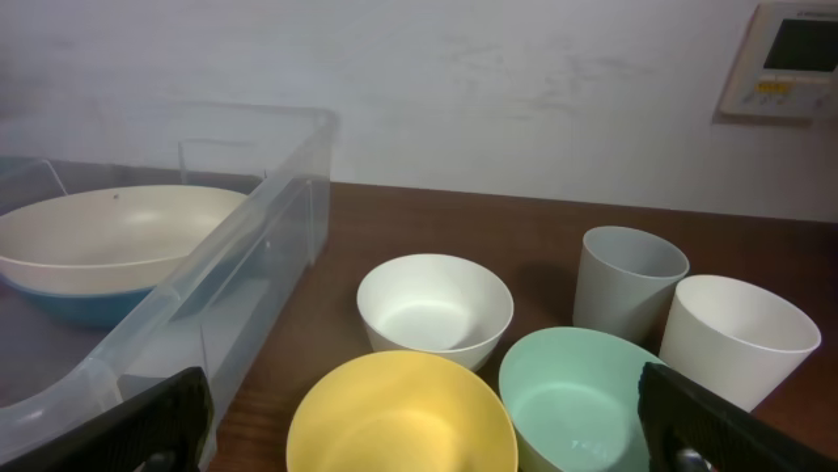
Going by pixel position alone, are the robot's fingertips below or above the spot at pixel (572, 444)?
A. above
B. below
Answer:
A
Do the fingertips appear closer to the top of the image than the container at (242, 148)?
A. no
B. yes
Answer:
A
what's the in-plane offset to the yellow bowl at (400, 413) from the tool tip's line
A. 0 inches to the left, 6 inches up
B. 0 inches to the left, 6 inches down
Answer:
B
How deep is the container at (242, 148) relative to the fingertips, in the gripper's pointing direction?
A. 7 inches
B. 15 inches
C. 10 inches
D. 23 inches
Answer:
B
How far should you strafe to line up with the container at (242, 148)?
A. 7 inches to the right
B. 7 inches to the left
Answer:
B
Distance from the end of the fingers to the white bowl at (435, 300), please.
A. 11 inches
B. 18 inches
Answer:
A
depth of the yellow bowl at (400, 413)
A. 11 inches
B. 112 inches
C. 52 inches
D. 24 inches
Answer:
A
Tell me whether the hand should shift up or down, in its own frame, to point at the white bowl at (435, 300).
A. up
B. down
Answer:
B
